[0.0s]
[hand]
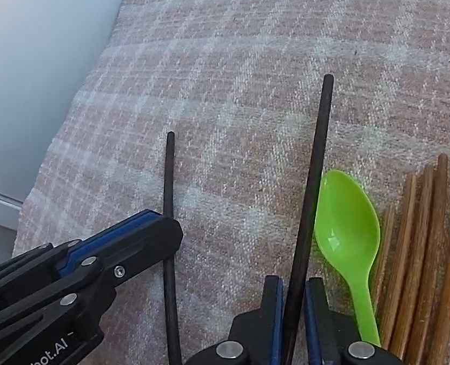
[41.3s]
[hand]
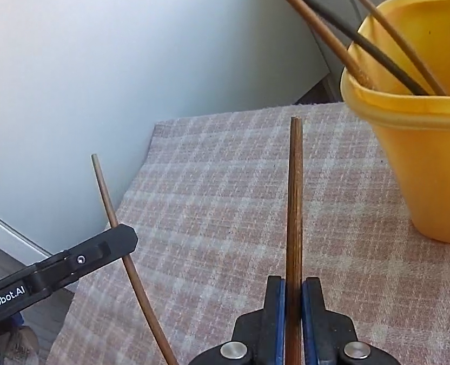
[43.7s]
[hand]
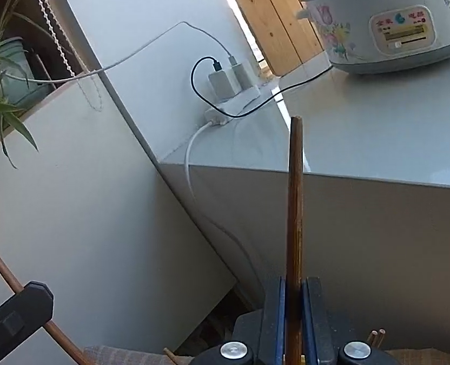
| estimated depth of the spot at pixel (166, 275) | 61.1 cm |
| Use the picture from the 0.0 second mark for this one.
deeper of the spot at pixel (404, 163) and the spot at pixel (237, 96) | the spot at pixel (237, 96) |
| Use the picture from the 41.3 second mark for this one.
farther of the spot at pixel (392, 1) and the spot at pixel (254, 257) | the spot at pixel (254, 257) |
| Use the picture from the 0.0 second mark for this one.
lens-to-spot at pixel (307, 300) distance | 10.0 cm |
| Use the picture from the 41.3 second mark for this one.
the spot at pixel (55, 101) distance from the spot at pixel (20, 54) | 9.2 cm |
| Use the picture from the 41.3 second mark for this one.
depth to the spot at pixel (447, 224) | 16.8 cm |
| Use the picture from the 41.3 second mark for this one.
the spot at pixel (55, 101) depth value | 43.4 cm |
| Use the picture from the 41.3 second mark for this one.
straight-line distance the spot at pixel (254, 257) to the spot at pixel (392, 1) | 22.6 cm |
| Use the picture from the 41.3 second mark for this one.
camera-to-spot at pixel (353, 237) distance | 23.9 cm |
